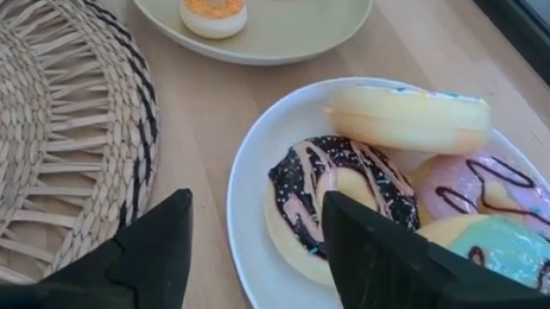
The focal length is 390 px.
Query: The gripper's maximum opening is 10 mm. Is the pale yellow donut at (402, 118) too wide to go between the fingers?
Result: yes
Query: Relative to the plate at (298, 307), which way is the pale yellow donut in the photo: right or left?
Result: right
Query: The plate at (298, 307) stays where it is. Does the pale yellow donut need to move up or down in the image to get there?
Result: down
